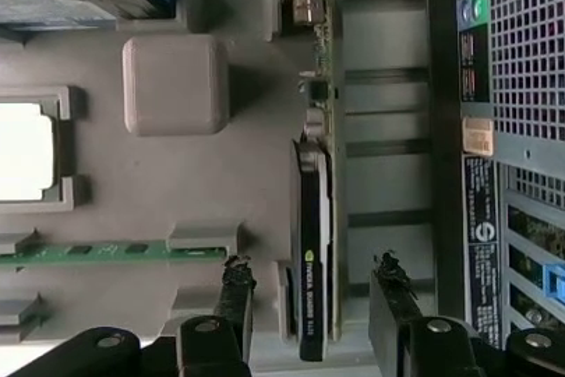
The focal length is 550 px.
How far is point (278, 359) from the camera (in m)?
0.307
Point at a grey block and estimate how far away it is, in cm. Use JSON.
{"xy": [175, 74], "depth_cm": 15.6}
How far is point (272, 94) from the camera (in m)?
0.299
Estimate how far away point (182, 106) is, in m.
0.157
